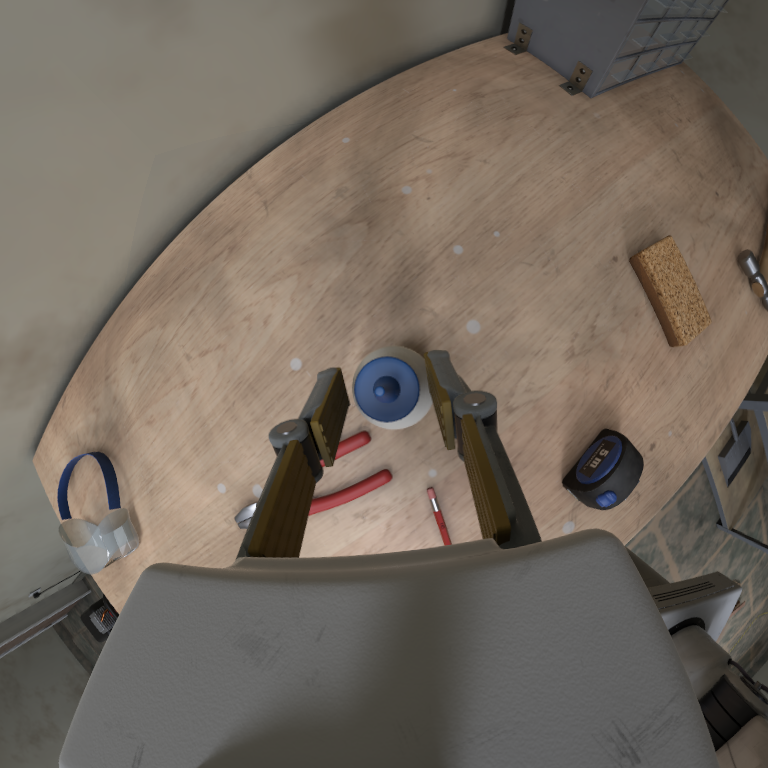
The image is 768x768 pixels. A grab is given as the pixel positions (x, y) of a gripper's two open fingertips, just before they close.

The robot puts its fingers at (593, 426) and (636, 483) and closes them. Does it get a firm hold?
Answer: Yes

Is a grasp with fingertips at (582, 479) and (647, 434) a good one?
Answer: No

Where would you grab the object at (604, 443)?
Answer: [[584, 509], [625, 429]]

